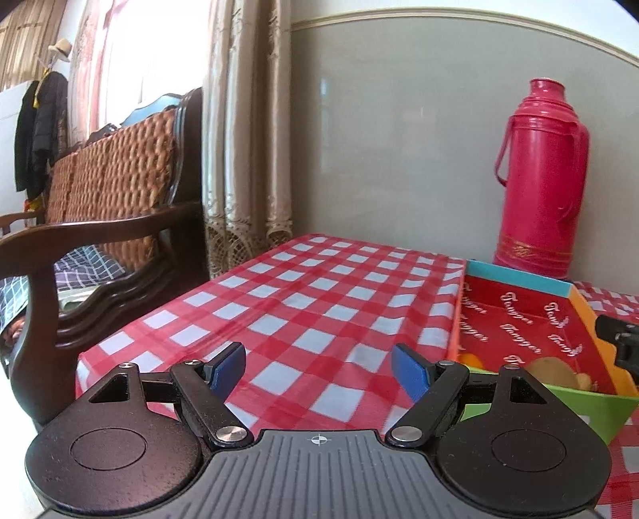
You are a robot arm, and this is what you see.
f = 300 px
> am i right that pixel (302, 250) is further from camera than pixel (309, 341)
Yes
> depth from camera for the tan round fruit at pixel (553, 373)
16.6 cm
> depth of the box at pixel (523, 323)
30.6 cm
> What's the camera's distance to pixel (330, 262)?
49.0 cm
